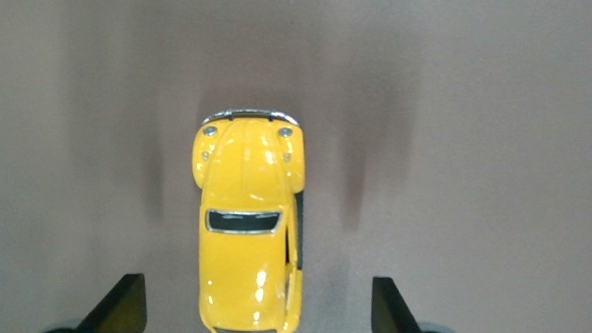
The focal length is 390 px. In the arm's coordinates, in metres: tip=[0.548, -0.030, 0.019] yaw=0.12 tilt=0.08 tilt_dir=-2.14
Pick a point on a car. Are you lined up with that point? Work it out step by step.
Car: at (248, 237)
Where the gripper would land: (262, 285)
Offset right in the picture: about -0.003 m
Offset up in the picture: about 0.027 m
Picture right, in the arm's axes = (cos(yaw), sin(yaw)) = (cos(0.12), sin(0.12)) = (0.993, 0.120)
Picture up, in the arm's axes = (-sin(yaw), cos(yaw)) = (-0.120, 0.993)
Move = offset right * picture right + offset up * picture up = -0.003 * (0.993, 0.120) + 0.027 * (-0.120, 0.993) = (-0.006, 0.026) m
Target = tip + move = (0.548, -0.030) + (-0.006, 0.026) = (0.542, -0.004) m
Distance to move = sqrt((-0.006)^2 + 0.026^2) = 0.027 m
Lined up (within 0.02 m)? 0.027 >= 0.02, so no
